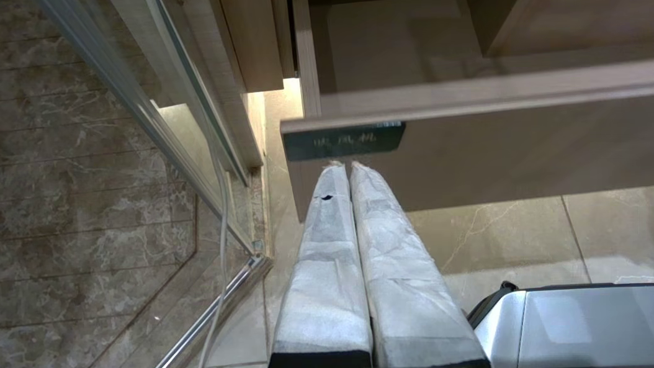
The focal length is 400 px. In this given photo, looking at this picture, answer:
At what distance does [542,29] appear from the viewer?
537 millimetres

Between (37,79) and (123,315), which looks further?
(37,79)

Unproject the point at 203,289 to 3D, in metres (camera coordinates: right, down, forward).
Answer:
(-0.214, 0.182, 0.672)

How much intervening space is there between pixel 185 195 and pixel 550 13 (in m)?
0.640

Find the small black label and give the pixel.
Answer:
[344, 139]

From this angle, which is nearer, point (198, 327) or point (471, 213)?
point (198, 327)

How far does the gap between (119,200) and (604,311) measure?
0.778 meters

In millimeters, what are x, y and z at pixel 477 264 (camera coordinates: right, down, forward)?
(272, 146, 732)

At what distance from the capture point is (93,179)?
0.750 m

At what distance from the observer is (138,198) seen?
73.9 cm

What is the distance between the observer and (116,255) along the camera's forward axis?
27.22 inches

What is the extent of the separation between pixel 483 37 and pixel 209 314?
59.1cm

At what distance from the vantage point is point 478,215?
2.513ft

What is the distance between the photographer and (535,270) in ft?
2.389

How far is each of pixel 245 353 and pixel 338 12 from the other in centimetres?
56.4

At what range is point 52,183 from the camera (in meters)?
0.742

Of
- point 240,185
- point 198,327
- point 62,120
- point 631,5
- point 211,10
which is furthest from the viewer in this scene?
point 62,120

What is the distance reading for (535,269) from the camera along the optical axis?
0.729m
